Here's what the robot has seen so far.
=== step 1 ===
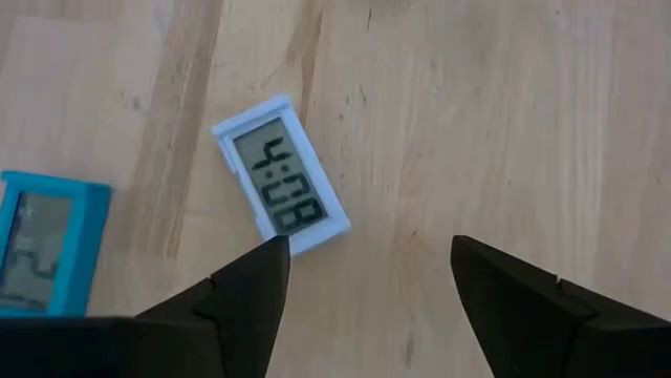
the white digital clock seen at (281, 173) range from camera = 139 millimeters
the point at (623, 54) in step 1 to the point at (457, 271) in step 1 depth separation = 62 millimeters
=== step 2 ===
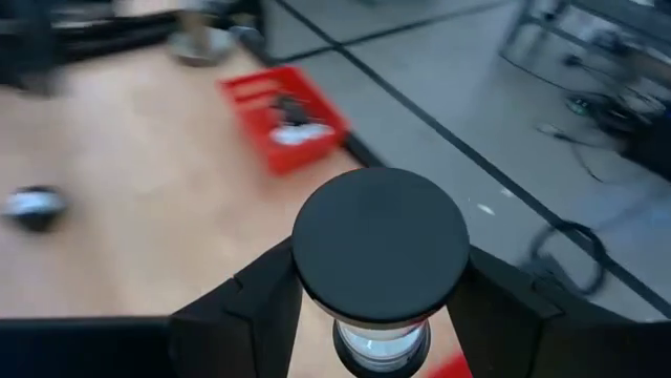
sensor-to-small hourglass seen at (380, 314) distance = 75 millimeters
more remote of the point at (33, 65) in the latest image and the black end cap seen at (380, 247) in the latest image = the point at (33, 65) in the latest image
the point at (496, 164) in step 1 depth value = 155 millimeters
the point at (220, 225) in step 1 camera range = 150 millimeters
